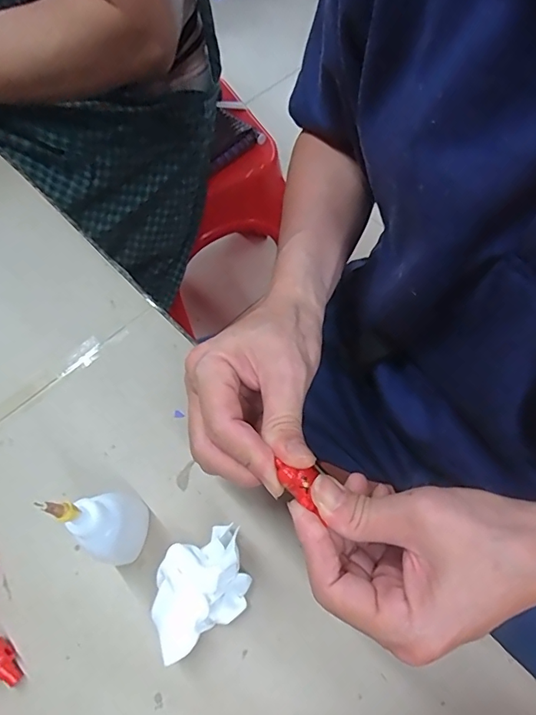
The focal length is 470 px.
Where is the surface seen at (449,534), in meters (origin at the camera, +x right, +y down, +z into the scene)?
(0.072, 0.070, 0.181)

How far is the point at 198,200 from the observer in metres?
0.71

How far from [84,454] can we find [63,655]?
0.11 metres

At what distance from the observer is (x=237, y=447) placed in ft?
0.72

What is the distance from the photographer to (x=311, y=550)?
201 millimetres

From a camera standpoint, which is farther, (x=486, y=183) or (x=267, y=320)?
(x=267, y=320)

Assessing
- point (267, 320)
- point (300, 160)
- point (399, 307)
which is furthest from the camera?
point (300, 160)

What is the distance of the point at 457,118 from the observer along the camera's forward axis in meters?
0.20

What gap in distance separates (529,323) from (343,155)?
0.21 meters

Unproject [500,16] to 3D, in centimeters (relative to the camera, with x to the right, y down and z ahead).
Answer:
(8.5, -12.3, 17.1)

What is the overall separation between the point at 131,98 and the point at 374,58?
1.253ft

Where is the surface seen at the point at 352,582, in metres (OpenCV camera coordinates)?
(0.035, 0.094, 0.191)

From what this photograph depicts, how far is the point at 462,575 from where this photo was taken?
0.581 feet

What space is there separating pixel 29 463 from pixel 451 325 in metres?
0.28

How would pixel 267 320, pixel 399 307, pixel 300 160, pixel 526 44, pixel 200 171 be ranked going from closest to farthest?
pixel 526 44 → pixel 267 320 → pixel 399 307 → pixel 300 160 → pixel 200 171

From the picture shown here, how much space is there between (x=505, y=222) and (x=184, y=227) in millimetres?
582

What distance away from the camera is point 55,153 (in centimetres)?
56.3

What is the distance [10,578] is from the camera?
0.869 feet

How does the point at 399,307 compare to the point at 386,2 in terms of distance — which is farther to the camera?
the point at 399,307

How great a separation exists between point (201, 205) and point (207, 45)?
211mm

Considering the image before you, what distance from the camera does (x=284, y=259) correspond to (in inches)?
12.12

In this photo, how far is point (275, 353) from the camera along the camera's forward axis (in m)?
0.24

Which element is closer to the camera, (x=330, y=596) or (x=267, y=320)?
(x=330, y=596)
